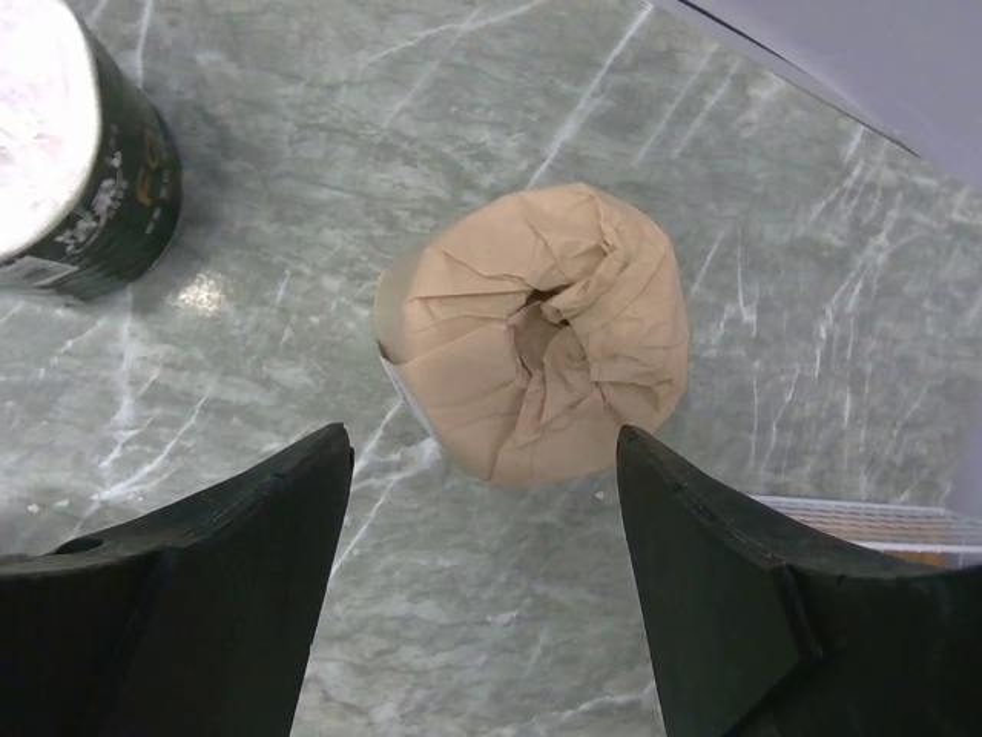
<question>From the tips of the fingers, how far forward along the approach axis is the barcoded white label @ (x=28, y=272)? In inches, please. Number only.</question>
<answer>2.4</answer>
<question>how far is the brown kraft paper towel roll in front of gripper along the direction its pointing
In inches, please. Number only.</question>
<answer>2.4</answer>
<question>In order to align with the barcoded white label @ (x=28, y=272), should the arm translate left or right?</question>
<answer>left</answer>
